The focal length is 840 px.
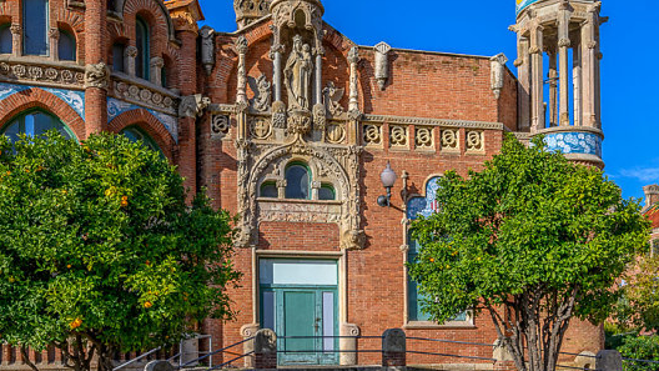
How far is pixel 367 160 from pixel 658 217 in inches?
1734

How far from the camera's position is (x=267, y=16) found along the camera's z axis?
943 inches

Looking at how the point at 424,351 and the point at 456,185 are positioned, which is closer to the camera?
the point at 456,185

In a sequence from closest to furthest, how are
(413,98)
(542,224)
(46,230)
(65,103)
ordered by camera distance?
(46,230)
(542,224)
(65,103)
(413,98)

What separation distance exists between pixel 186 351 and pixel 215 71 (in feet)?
25.7

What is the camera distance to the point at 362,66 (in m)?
24.8

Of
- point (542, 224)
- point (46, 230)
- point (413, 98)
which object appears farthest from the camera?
point (413, 98)

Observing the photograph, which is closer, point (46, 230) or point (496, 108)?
point (46, 230)

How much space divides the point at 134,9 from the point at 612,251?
13336mm

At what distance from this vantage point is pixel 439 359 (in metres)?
23.8

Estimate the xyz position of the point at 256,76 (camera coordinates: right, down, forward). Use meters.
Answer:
(-2.10, -3.12, 24.06)

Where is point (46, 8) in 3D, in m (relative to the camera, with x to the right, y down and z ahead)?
(-7.14, -4.47, 21.04)

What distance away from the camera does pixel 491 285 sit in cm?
1748

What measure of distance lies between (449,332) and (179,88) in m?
10.3

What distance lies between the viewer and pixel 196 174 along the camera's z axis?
22940mm

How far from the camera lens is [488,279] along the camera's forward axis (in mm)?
17449

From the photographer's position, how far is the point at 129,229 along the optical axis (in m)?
13.4

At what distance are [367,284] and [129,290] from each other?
11404mm

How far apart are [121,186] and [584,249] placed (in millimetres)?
9298

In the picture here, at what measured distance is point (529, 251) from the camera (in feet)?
56.6

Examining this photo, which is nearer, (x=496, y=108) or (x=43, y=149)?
(x=43, y=149)

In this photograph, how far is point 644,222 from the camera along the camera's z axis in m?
18.1

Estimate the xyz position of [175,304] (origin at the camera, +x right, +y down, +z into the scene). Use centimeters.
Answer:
(-246, 189, 1332)
